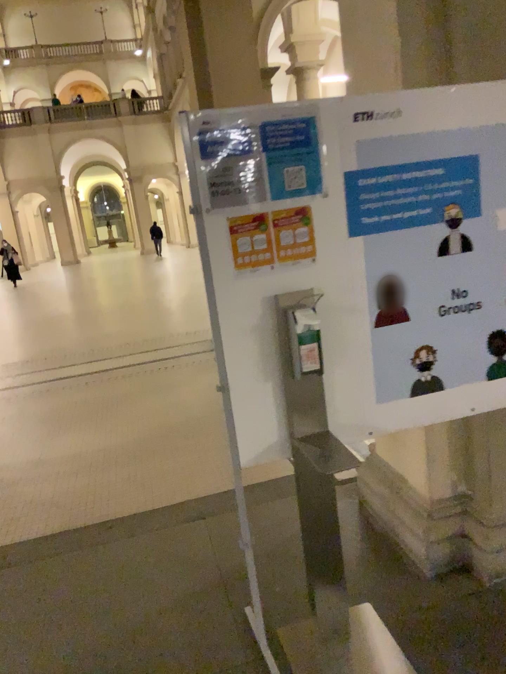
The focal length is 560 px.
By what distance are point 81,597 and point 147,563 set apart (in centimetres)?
33

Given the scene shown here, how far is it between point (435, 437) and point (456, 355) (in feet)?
1.63

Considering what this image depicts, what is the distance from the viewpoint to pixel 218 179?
175cm

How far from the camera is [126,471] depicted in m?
3.78

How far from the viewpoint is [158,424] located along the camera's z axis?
15.2 ft

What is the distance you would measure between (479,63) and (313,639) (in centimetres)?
221

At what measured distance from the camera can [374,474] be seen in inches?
112

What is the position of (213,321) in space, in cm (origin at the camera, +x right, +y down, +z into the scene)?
(-13, -3, 185)

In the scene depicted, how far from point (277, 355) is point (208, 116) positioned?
805mm

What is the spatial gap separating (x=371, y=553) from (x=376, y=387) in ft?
3.30

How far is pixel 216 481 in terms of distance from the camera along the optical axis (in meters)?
3.48

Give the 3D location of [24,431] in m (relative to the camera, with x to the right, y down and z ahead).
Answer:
(-1.97, 0.88, 4.81)

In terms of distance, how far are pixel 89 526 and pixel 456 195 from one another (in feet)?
8.35

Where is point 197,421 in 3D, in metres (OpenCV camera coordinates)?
(-0.45, 0.76, 4.60)

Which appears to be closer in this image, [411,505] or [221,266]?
[221,266]

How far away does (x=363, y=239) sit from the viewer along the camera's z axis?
1.90 m

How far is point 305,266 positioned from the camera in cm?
188

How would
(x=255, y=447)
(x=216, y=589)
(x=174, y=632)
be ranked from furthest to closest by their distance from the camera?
(x=216, y=589) > (x=174, y=632) > (x=255, y=447)

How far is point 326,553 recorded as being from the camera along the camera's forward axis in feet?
8.71

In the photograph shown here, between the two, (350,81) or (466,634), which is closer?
(466,634)

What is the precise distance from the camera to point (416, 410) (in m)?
2.09

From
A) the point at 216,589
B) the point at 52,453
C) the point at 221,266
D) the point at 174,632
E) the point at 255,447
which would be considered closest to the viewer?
the point at 221,266

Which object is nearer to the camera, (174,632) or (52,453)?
(174,632)
